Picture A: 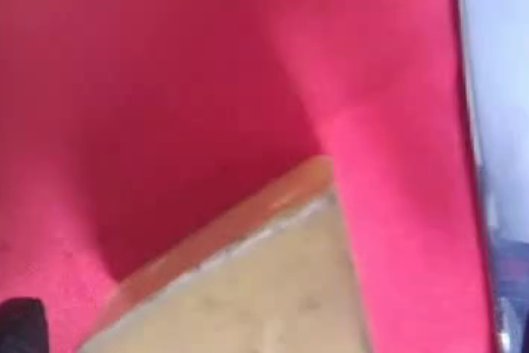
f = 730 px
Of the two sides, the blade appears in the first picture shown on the right.
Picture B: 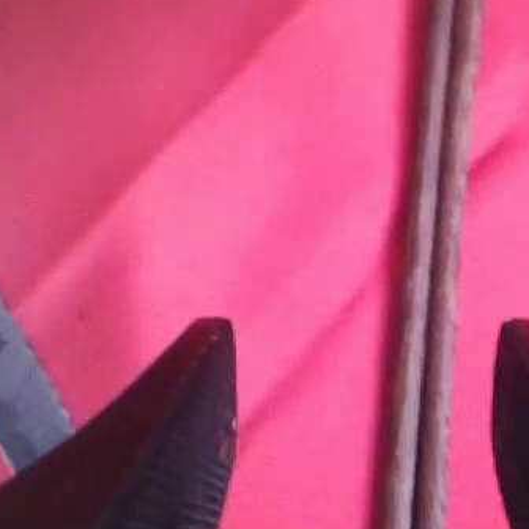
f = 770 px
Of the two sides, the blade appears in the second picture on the left.
